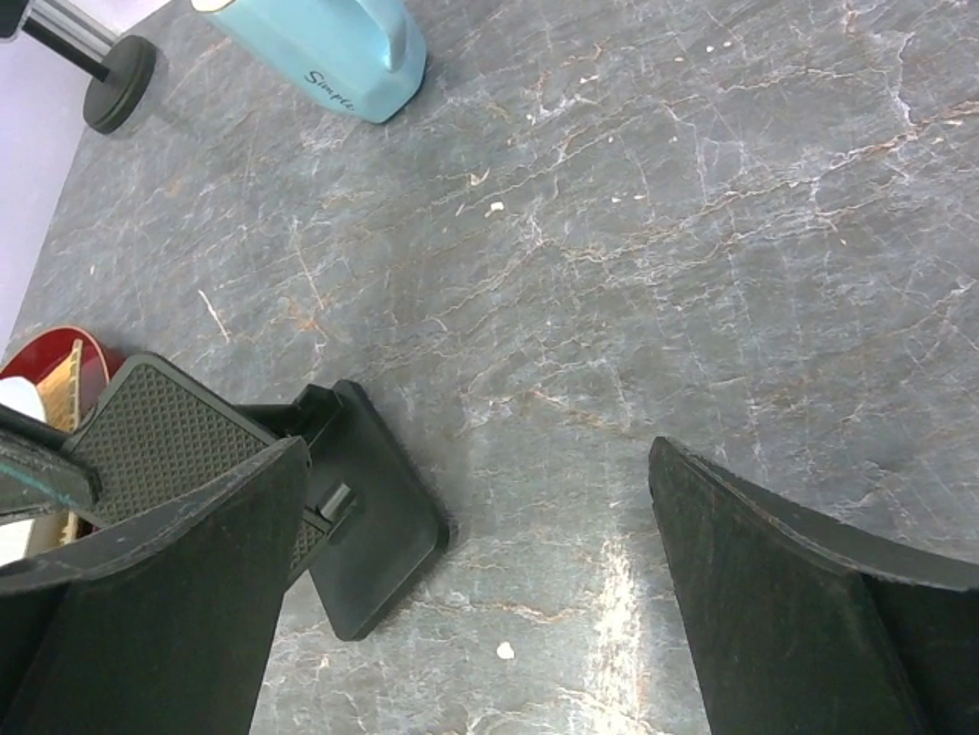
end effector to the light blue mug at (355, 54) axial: 9.9 inches.
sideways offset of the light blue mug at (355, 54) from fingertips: Left by 2.6 inches.
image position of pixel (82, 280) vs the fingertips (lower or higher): Higher.
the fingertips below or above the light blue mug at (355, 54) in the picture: Below.
